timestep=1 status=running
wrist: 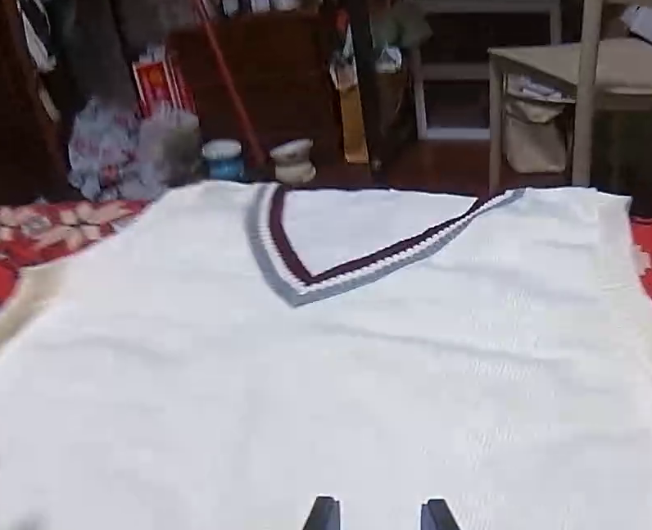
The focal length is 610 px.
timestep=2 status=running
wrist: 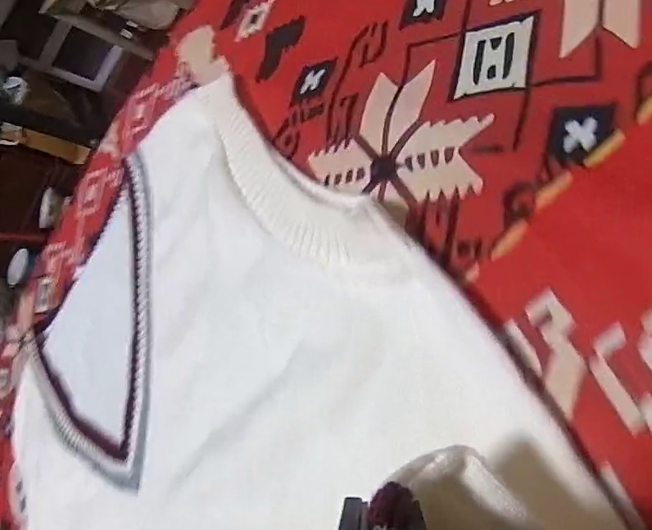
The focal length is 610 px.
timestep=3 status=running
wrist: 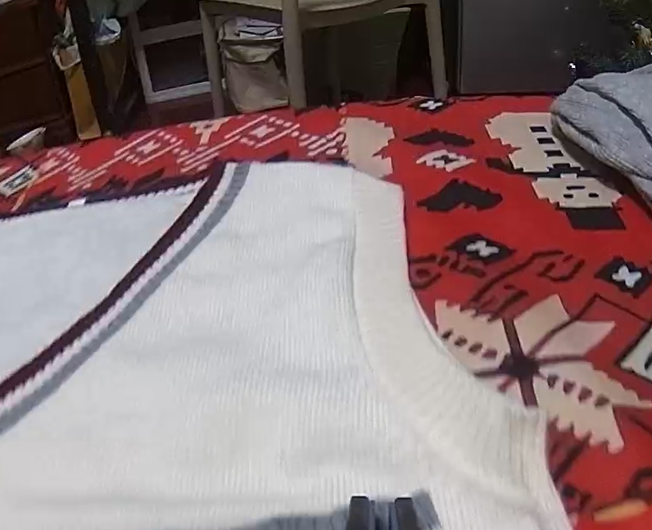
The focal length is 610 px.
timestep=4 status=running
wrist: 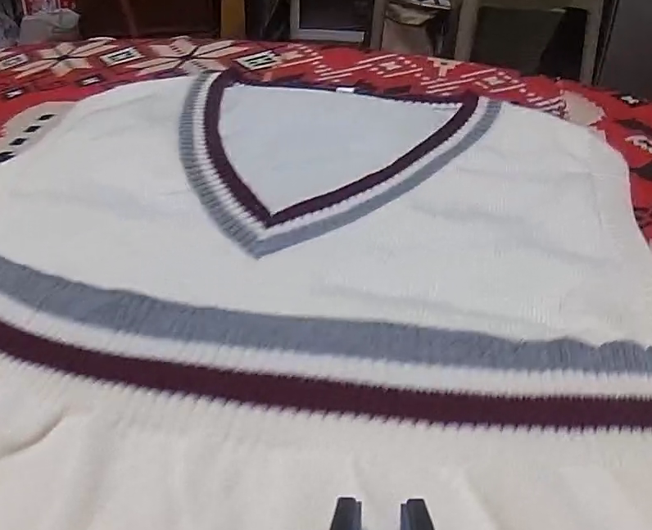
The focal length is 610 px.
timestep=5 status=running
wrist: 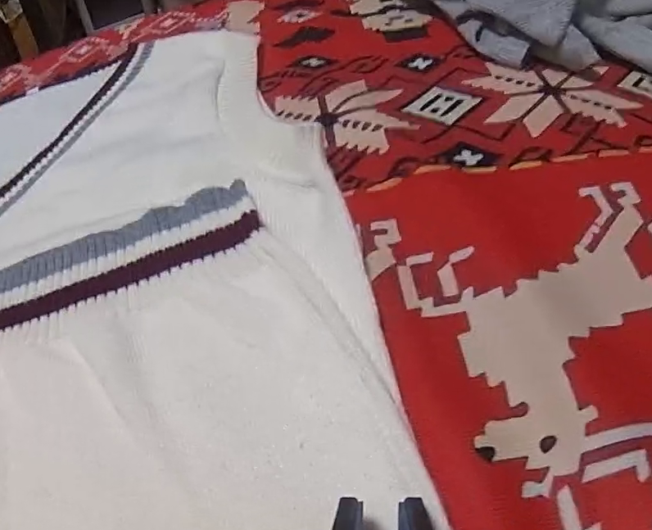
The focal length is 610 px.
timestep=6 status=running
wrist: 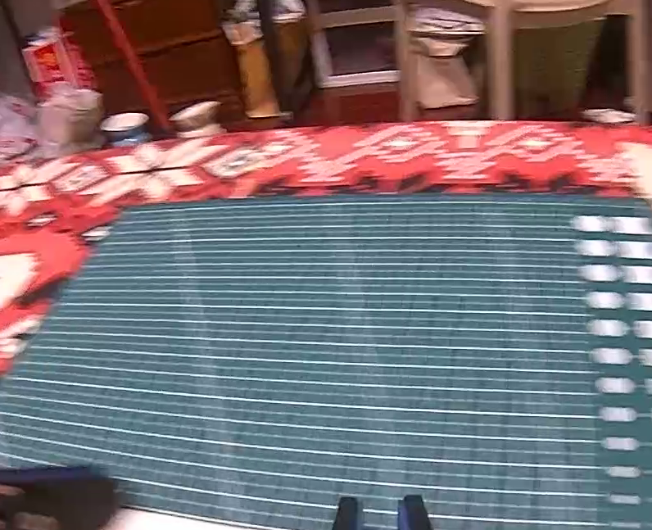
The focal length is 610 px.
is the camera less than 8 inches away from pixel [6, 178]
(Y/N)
N.
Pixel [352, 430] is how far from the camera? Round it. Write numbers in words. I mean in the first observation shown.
Ten inches.
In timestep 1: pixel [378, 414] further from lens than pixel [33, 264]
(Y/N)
N.
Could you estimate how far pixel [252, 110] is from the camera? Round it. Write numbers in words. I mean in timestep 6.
Sixty-eight inches.
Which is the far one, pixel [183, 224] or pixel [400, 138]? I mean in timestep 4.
Pixel [400, 138].
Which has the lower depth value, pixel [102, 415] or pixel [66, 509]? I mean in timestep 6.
Pixel [66, 509].
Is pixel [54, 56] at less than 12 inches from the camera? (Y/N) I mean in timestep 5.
N.
